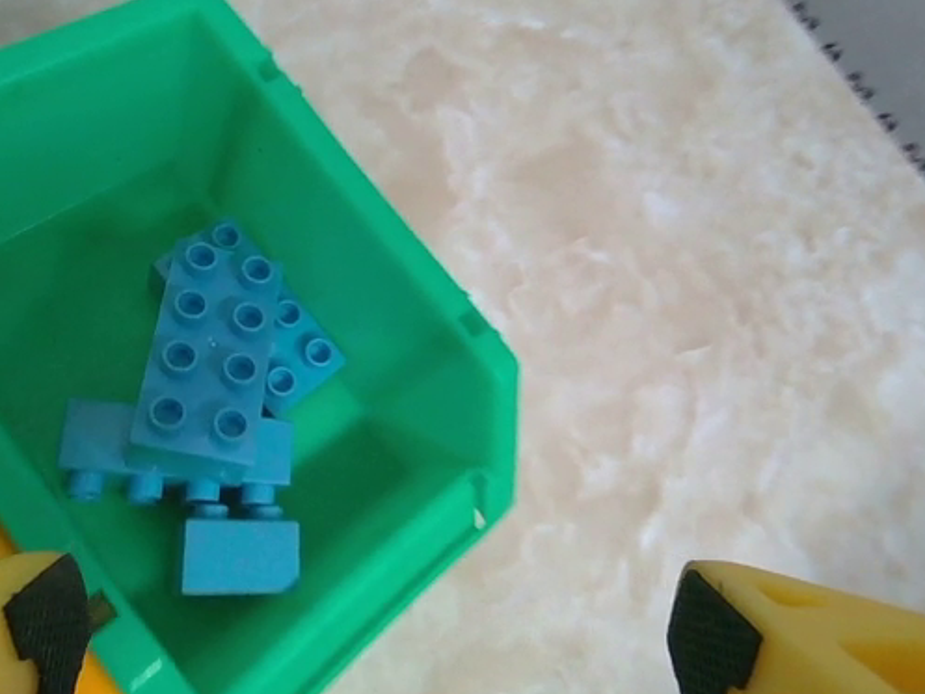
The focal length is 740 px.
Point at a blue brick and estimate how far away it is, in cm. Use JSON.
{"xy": [237, 557], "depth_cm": 20.0}
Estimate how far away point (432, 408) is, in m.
0.224
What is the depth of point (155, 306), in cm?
24.7
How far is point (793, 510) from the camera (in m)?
0.312
